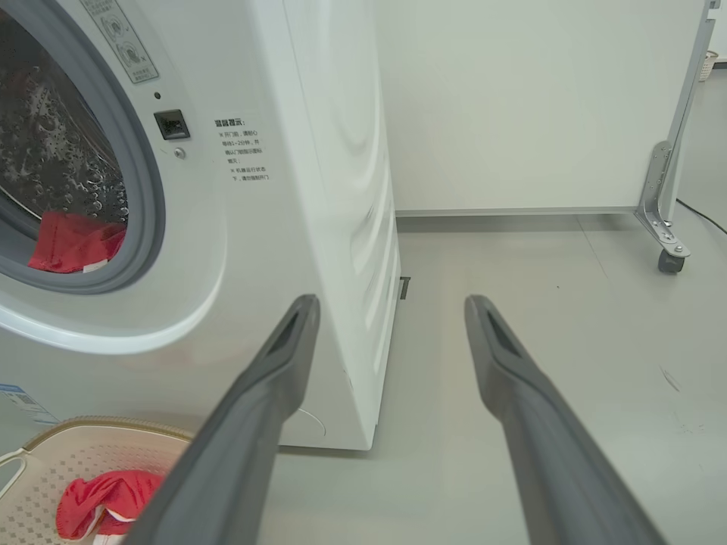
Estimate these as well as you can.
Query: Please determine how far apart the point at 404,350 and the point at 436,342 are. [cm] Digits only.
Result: 6.5
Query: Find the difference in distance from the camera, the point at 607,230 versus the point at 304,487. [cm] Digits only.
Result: 43.0
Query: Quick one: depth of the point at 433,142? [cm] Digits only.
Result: 86.5
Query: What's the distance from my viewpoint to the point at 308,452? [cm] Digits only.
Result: 55.1
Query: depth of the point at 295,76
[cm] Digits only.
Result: 28.7
